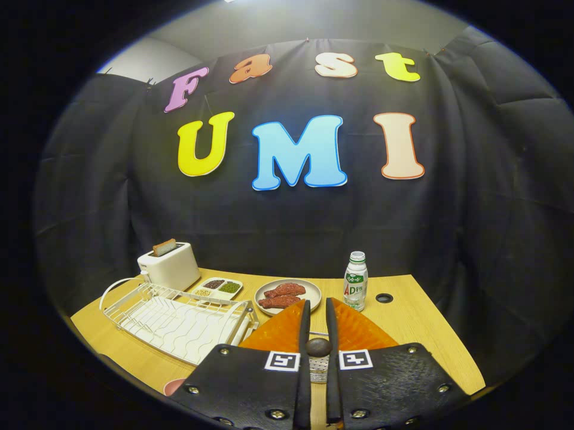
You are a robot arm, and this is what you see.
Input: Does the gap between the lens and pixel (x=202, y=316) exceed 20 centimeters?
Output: yes
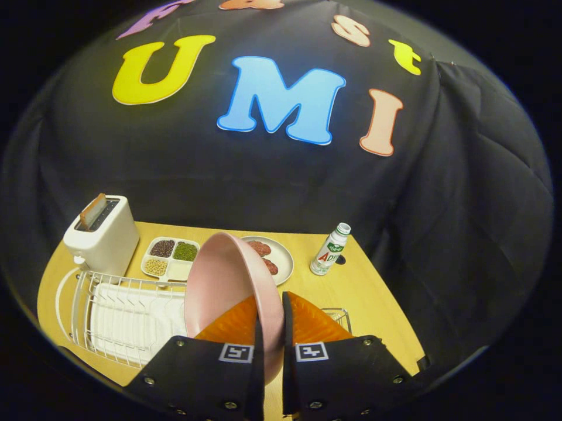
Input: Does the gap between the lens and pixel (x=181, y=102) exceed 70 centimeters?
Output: no
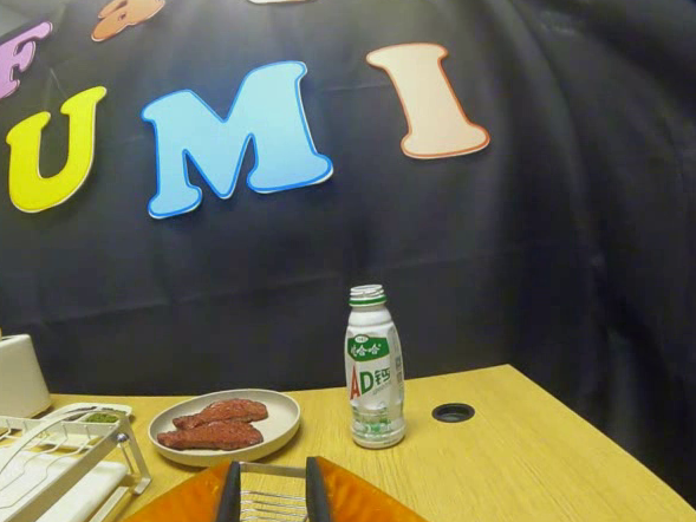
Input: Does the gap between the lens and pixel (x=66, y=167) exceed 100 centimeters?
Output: no
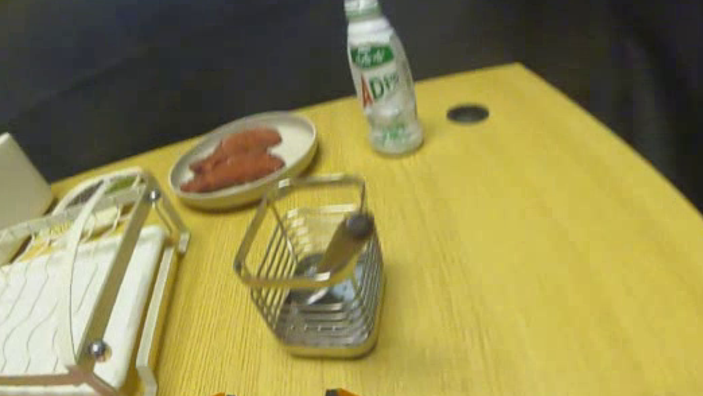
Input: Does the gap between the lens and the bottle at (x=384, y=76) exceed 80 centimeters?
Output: no
